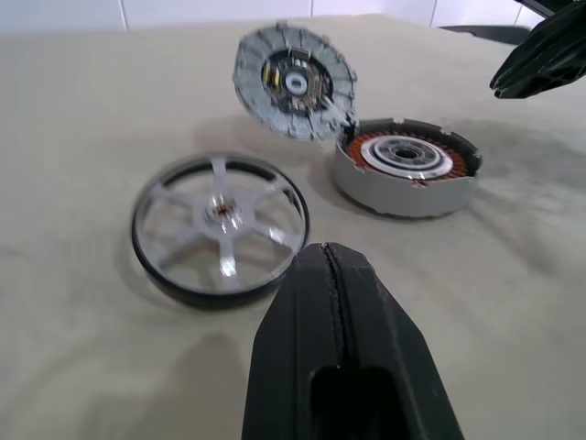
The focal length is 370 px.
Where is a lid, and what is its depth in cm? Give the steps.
Location: (294, 82)
Edge pixels: (234, 67), (353, 97)
Size in the image = sqrt((353 - 234)**2 + (97 - 67)**2) = 123 px
Actual size ~ 7.5 cm
Depth = focal length * actual size / size in the image = 370 * 7.5 / 123 = 22.6 cm
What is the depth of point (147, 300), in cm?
14.7
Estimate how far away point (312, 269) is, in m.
0.078
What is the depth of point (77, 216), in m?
0.189
